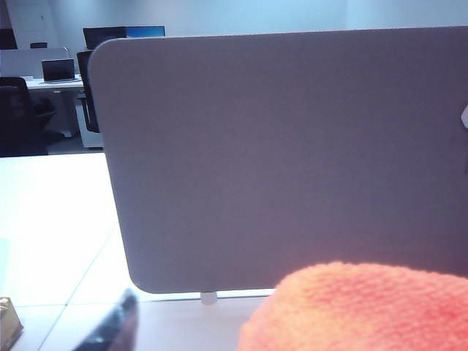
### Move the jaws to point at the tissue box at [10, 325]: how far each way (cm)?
Left: 27.0 cm; down: 27.2 cm.

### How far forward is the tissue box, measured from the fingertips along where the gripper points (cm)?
Approx. 19.5 cm.

